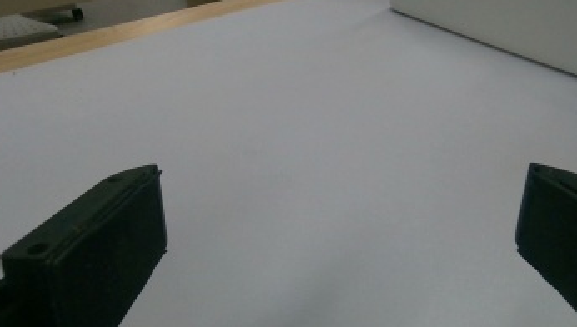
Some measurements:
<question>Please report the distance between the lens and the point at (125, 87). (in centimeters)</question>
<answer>29.9</answer>
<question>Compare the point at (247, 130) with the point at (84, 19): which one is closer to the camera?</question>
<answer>point at (247, 130)</answer>
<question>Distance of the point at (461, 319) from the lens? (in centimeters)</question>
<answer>16.3</answer>
